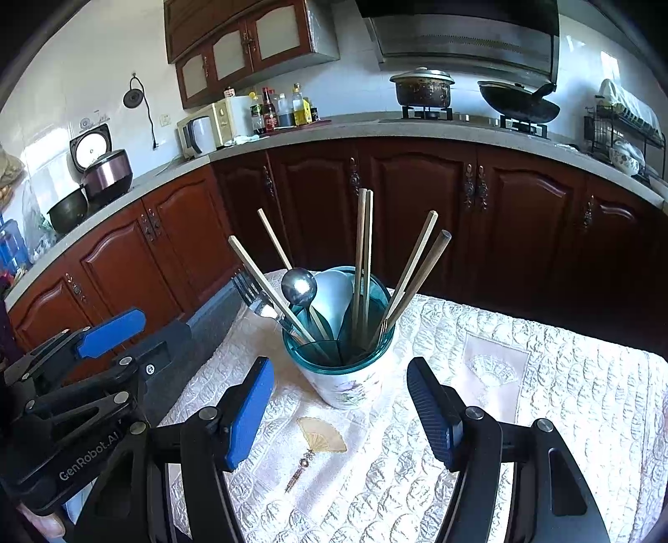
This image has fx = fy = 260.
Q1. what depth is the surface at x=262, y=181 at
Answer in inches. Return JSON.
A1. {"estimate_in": 40.2}

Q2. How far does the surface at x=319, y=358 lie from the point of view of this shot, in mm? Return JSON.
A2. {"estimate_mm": 274}

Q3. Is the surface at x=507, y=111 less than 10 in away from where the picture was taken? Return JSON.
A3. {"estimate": false}

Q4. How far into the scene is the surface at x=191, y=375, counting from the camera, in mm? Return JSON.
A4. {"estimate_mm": 1031}

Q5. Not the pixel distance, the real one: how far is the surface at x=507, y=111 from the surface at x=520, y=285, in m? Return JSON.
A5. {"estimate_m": 0.660}

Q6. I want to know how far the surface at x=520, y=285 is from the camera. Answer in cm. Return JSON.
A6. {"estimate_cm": 78.7}

